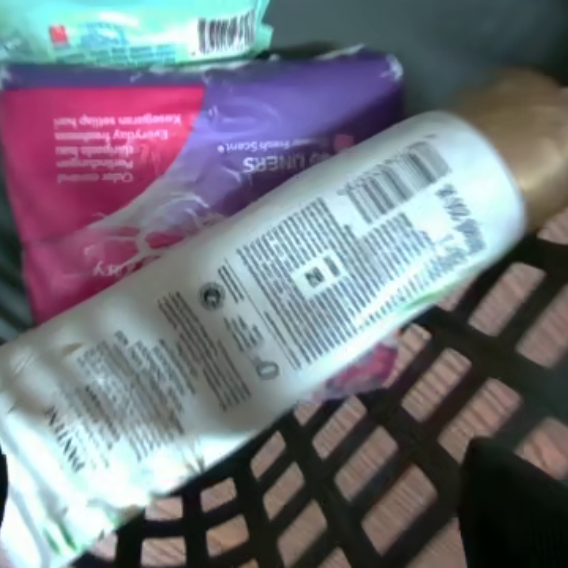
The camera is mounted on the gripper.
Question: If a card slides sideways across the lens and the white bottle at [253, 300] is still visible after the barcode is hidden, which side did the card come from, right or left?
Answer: right

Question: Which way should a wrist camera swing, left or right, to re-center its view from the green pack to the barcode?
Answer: right

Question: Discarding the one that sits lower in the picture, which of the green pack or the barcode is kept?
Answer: the green pack

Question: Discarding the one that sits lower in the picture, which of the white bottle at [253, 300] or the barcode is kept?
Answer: the barcode

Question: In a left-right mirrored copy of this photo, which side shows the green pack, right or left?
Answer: right

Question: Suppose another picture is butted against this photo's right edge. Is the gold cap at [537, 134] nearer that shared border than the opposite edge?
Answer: yes

